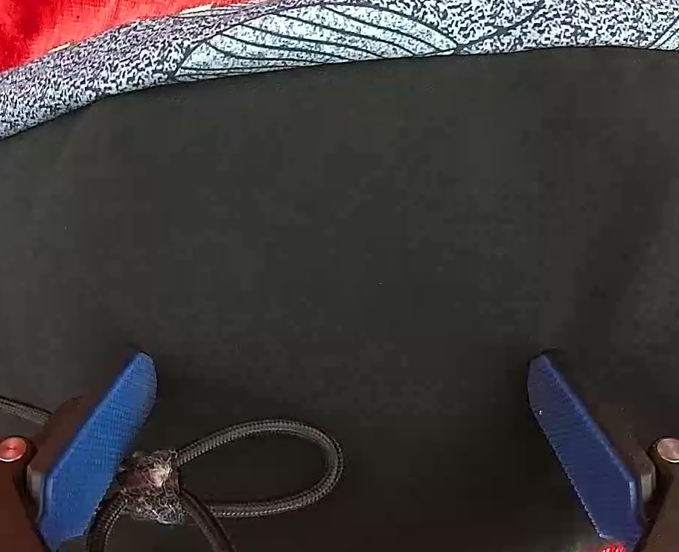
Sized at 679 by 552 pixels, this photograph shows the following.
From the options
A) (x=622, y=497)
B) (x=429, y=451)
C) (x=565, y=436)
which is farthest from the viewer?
(x=429, y=451)

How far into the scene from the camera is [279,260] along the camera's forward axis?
141mm

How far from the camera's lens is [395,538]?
0.384ft

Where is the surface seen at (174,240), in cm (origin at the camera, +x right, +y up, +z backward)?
(-5.5, 1.1, -14.6)

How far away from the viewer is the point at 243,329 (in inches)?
5.49

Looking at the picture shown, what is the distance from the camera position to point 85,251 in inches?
5.91

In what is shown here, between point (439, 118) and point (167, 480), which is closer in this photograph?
point (167, 480)

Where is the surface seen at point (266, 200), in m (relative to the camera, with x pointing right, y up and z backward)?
(-0.023, 0.024, -0.144)

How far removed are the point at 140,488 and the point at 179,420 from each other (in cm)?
3.5

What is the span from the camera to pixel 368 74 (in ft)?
0.473

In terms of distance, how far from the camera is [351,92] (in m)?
0.144

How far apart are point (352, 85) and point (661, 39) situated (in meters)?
0.121

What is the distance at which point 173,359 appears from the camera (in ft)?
0.462

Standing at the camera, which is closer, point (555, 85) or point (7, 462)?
point (7, 462)

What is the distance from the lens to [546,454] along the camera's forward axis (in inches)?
4.65

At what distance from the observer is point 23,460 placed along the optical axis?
6.9 centimetres

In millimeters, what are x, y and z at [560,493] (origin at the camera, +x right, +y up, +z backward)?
(63, -65, -114)

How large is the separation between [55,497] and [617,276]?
0.154m

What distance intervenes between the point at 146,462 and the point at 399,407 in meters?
0.072

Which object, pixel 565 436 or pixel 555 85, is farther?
pixel 555 85

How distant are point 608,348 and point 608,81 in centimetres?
9.1

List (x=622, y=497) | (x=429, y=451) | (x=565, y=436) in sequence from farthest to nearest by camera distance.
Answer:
(x=429, y=451) > (x=565, y=436) > (x=622, y=497)

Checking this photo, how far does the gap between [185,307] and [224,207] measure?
3.5 centimetres
